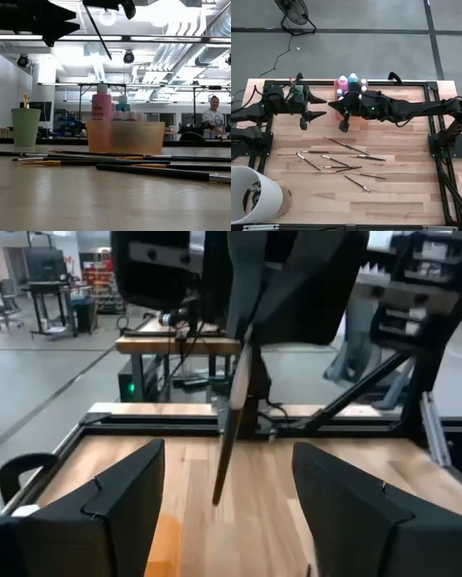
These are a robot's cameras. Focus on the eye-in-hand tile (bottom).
Operator: Find the distance between the point at column 306, row 378 and the camera. In m, please.
Robot: 3.36
Operator: Looking at this photo, what's the depth of the point at column 334, row 528? In m, please.
Robot: 0.08
Operator: How distant is the point at column 383, row 518 from the point at column 334, row 528? In m, please.
Robot: 0.02
Operator: Where along the depth axis is the point at column 78, row 377, counting from the camera? In m, please.
Robot: 3.30
Operator: depth from camera for the point at column 383, row 518
In m, please.
Robot: 0.06
